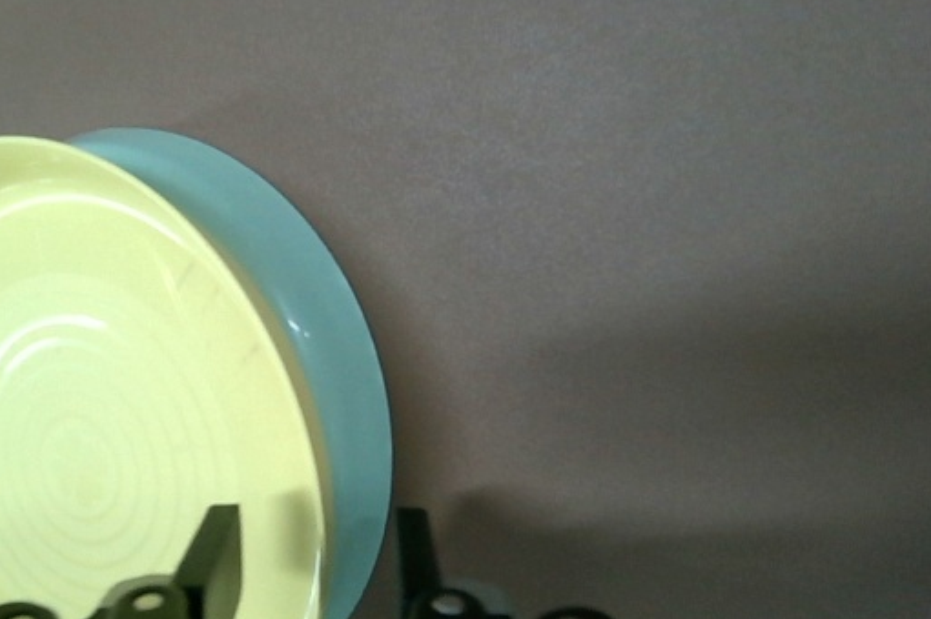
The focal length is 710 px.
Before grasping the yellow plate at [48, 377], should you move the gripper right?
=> nope
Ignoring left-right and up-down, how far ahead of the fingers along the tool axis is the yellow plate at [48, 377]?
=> about 0.060 meters
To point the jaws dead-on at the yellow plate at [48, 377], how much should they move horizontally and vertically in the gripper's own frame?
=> 0.088 meters left, 0.027 meters up
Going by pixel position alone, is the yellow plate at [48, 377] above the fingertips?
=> yep
